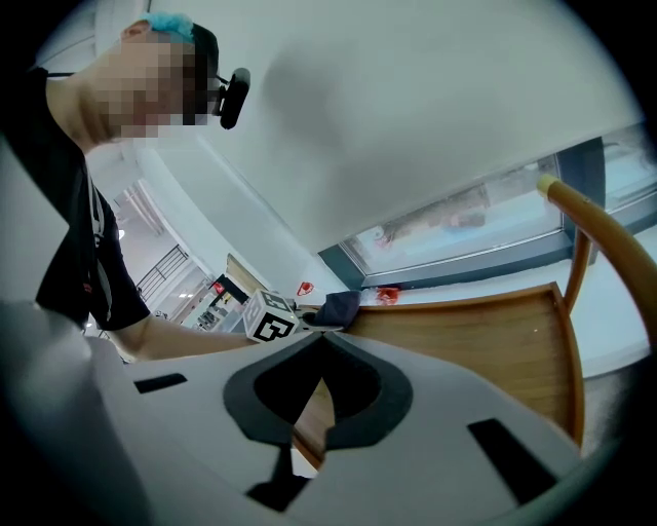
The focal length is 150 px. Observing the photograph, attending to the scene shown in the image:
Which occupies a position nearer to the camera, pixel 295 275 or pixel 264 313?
pixel 264 313

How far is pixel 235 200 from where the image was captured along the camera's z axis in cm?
54.8

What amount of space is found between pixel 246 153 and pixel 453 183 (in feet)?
2.02

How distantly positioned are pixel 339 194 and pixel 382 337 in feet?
1.17

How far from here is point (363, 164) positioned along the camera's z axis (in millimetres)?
313

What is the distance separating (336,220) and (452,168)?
32.9 centimetres

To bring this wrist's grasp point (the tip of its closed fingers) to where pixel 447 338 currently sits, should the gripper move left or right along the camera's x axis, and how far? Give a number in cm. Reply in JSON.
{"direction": "right", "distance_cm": 18.4}

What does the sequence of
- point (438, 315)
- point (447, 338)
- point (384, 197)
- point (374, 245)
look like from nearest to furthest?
1. point (447, 338)
2. point (438, 315)
3. point (384, 197)
4. point (374, 245)

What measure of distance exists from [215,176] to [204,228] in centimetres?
23.4

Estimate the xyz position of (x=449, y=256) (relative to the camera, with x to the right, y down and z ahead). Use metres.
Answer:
(0.494, 0.000, 0.528)

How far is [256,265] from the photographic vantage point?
1.818 feet

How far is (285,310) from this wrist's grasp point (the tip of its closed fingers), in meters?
0.16

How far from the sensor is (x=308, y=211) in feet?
1.66

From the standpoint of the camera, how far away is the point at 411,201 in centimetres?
31.2

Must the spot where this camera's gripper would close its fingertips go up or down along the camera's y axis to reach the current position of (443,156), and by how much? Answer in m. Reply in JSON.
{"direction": "up", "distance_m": 0.238}

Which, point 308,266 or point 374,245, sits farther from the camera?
point 374,245

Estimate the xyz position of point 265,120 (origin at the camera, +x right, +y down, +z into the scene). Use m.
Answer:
(-0.172, -0.383, 0.337)

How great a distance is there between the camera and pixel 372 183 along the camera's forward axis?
0.33m

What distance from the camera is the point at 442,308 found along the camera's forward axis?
213mm

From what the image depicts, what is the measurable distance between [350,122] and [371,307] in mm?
400

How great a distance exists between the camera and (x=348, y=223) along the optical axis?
1.491 feet

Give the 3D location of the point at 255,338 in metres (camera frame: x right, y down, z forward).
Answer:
(-0.116, 0.134, 0.223)

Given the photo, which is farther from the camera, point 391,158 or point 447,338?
point 391,158

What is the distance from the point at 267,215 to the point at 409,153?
1.799 feet

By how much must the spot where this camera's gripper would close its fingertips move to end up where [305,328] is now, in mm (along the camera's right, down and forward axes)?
(-33, 86, 175)

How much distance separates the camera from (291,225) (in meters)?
0.62

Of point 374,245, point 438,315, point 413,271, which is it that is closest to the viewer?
point 438,315
